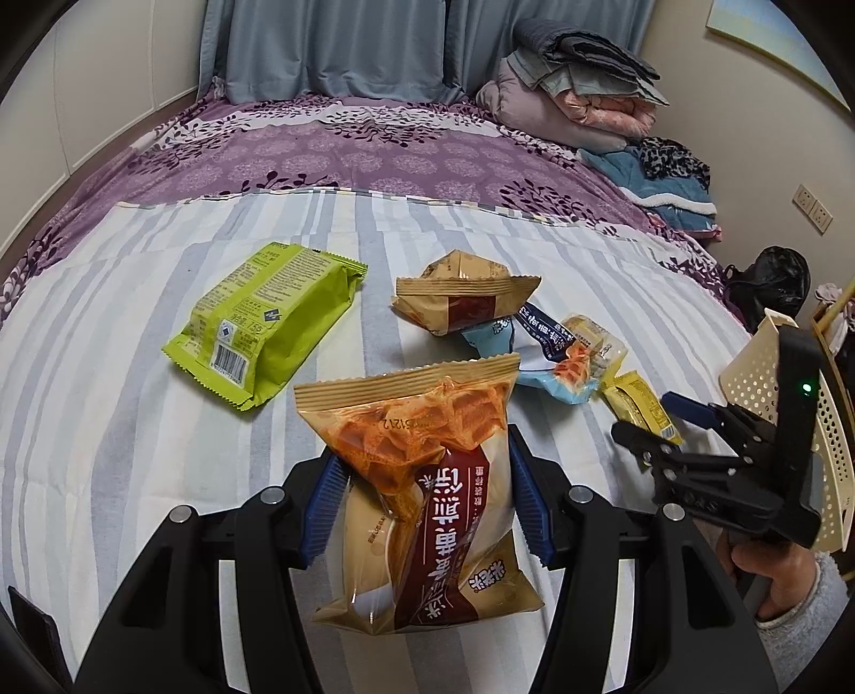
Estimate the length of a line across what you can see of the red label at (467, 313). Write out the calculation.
True span ≈ 2.6 cm
Endpoints: (448, 313), (494, 313)
Apparent span = 494 − 448 = 46 px
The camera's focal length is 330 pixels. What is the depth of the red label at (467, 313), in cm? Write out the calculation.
Distance from the camera = focal length × true span ÷ apparent span = 330 × 2.6 ÷ 46 = 18.7 cm
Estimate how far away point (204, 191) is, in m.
0.443
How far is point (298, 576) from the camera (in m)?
0.125
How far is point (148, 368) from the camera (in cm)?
17.4
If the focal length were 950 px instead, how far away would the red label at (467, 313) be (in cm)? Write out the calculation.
Distance from the camera = focal length × true span ÷ apparent span = 950 × 2.6 ÷ 46 = 53.7 cm
